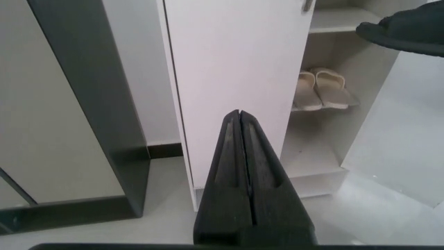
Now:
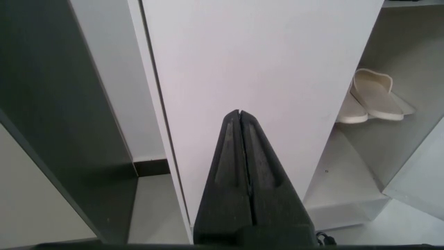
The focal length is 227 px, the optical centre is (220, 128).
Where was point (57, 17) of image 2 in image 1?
[101, 36]
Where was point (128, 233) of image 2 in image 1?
[144, 201]
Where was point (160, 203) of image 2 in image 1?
[169, 178]
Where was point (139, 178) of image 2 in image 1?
[151, 160]
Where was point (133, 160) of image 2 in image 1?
[147, 144]
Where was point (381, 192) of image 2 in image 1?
[339, 166]
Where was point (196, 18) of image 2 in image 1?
[198, 44]
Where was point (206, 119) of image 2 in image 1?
[204, 105]
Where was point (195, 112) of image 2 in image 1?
[197, 100]
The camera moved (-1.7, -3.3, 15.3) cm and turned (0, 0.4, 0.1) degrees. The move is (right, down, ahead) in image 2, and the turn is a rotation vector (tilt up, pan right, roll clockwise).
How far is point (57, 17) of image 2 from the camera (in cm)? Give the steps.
Match in image 1: (101, 36)
Lens distortion: small
With the camera's turn undone = (101, 36) rotated by (0, -0.4, -0.1) degrees = (99, 36)
Disparity in x = 99 - 57 = 42 px
Pixels from centre = 99 - 220 = -121 px
Depth = (focal length × move right - pixels from centre × move ahead) / disparity = (227 × (-1.7) - (-121) × 15.3) / 42 = (-385.9 - (-1851.3)) / 42 = 1465.4 / 42 = 34.9 cm
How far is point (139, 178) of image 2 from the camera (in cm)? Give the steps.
Match in image 1: (151, 160)
Lens distortion: small
With the camera's turn undone = (151, 160) rotated by (0, -0.4, -0.1) degrees = (149, 160)
Disparity in y = 160 - 178 = -18 px
Pixels from centre = 160 - 128 = 32 px
Depth = (focal length × move down - pixels from centre × move ahead) / disparity = (227 × (-3.3) - 32 × 15.3) / (-18) = (-749.1 - 489.6) / (-18) = -1238.7 / (-18) = 68.8 cm
